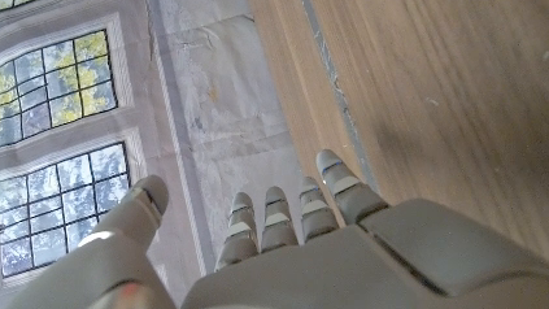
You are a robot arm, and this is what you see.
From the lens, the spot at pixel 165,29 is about 56cm away.
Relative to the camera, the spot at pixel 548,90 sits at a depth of 11cm.
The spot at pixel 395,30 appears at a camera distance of 18cm.
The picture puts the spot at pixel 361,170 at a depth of 28cm.
